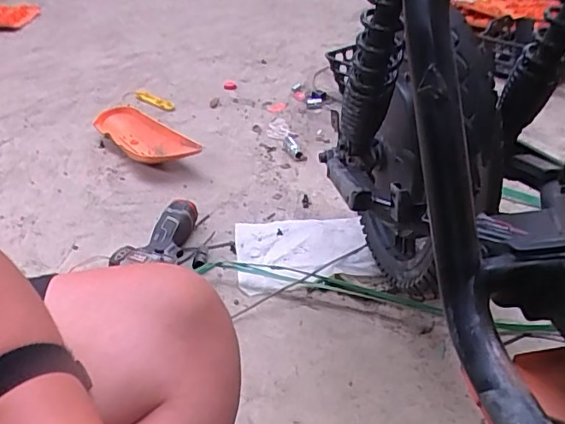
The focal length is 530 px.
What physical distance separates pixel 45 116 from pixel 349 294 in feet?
2.96

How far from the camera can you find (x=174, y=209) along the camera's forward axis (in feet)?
2.86

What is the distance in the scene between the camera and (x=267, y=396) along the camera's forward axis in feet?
2.17

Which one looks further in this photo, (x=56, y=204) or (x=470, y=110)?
(x=56, y=204)

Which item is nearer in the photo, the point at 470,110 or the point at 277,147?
the point at 470,110

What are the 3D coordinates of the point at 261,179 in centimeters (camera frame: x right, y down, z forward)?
(-4.2, -6.3, 104.2)

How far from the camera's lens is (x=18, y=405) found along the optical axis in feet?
0.93

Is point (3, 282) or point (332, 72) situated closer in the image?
point (3, 282)

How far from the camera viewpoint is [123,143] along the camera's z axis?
1.14 meters

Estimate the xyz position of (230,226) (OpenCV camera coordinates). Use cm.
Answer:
(-9.2, 2.5, 93.8)

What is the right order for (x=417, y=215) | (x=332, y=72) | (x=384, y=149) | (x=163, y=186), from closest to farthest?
(x=417, y=215), (x=384, y=149), (x=163, y=186), (x=332, y=72)

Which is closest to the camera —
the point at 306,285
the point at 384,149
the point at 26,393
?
the point at 26,393

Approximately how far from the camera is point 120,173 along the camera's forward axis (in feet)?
3.50

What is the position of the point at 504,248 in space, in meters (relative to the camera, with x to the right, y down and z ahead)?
(0.167, 0.027, 0.398)

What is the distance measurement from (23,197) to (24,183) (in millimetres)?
43

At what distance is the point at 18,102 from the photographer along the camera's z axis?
1.36m

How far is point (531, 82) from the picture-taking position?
0.61 meters

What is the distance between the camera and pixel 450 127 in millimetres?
378

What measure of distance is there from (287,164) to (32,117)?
656mm

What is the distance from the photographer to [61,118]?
1255 millimetres

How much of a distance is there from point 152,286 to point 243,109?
0.91 meters

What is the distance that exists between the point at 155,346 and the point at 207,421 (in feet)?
0.22

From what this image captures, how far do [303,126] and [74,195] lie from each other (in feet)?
1.76
